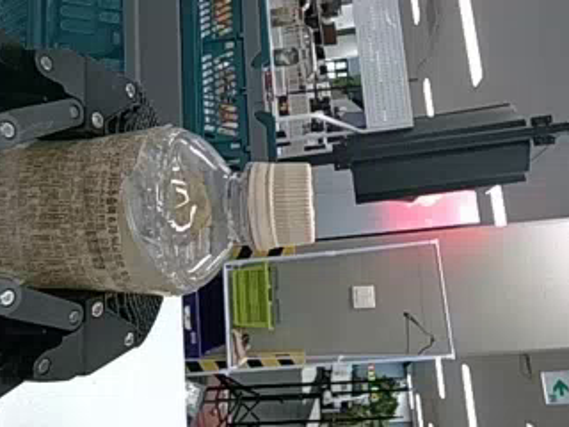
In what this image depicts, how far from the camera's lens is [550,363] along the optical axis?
2.80m

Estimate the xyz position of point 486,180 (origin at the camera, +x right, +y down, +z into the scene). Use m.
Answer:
(0.835, -0.136, 1.553)

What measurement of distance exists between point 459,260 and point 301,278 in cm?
90.6

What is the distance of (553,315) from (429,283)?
2.151 ft

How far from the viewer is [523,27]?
3.15 meters

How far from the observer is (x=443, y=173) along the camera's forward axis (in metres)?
1.55

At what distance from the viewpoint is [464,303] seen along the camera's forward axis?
6.822 feet

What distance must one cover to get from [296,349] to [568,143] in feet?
7.73

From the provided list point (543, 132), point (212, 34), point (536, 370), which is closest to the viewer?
point (212, 34)

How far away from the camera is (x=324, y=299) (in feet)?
7.34

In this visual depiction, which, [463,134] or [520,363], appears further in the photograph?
[520,363]

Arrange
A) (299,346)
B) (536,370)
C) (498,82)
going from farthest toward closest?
1. (498,82)
2. (536,370)
3. (299,346)

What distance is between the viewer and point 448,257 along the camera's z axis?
7.000ft

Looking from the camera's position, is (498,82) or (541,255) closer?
(541,255)

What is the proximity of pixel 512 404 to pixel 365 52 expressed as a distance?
10.398 ft

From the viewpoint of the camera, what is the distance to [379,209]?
2283 mm

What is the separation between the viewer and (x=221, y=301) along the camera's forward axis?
210.9 cm

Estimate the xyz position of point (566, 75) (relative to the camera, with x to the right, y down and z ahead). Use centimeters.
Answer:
(198.4, -97.1, 259.9)

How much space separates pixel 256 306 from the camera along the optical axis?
6.548 feet

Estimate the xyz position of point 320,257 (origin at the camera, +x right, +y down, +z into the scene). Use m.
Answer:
(0.201, 0.239, 2.117)

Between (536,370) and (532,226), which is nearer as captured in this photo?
(532,226)

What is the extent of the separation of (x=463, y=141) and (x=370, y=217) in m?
0.89

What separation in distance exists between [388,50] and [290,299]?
1432 millimetres
